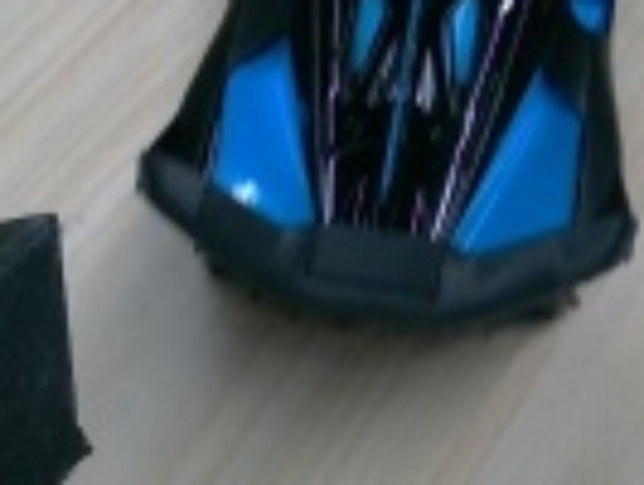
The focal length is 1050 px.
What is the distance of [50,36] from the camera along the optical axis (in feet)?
0.658

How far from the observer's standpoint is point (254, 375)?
168mm

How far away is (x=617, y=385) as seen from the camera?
0.162 m

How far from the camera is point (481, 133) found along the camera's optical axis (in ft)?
0.494

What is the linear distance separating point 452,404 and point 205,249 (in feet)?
0.157

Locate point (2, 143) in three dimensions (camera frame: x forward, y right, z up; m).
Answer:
(0.191, -0.056, 0.018)

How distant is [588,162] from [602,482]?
0.048 metres

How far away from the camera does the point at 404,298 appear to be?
13.8 centimetres

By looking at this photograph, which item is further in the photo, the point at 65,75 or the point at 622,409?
the point at 65,75

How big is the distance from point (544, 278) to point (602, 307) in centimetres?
3.2

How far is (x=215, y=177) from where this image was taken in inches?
5.82

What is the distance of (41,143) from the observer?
19.0cm

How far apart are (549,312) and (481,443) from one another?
0.024m

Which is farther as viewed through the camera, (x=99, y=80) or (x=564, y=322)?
(x=99, y=80)

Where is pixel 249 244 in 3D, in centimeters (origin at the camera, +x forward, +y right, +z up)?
(14.2, -0.9, 0.0)

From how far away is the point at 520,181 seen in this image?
147 millimetres

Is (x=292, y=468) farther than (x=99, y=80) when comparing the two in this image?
No

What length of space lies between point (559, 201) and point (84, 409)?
0.080 meters

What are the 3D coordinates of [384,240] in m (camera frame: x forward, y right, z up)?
(0.142, 0.009, 0.000)

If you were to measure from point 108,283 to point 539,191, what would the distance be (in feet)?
0.242

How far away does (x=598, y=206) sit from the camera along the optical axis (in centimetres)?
14.6
